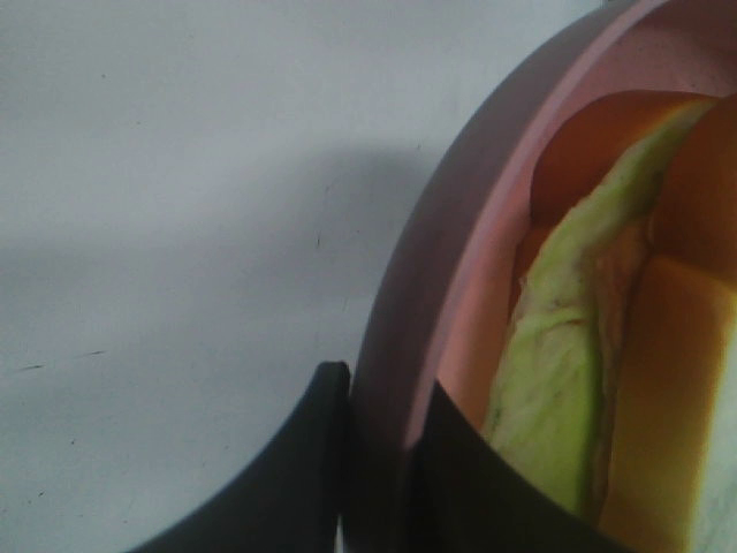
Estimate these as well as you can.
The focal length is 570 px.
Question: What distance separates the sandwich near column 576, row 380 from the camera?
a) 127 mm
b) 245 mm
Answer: a

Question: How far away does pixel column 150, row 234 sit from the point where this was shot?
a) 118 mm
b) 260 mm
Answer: b

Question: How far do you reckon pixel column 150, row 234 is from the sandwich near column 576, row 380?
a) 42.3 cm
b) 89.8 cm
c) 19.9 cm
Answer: c

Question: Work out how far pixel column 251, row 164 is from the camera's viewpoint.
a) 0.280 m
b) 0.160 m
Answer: a

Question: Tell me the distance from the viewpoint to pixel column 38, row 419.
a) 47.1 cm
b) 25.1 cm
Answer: b

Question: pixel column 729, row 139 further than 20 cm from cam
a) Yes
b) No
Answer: b

